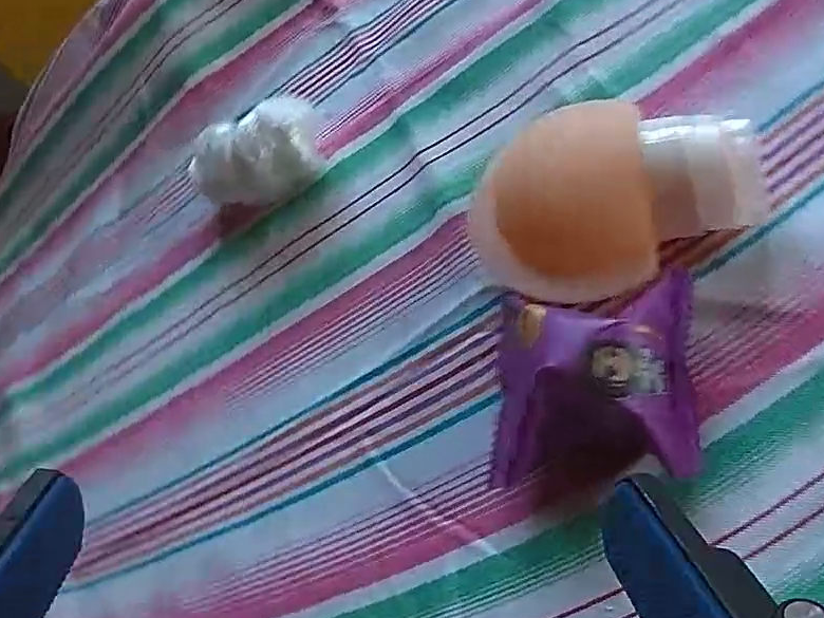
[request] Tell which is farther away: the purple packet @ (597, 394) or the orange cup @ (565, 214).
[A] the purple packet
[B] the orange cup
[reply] B
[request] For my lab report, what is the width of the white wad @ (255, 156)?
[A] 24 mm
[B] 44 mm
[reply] B
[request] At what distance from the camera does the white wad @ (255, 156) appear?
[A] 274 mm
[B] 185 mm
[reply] A
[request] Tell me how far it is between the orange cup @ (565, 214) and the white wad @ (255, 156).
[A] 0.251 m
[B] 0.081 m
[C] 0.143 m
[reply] C
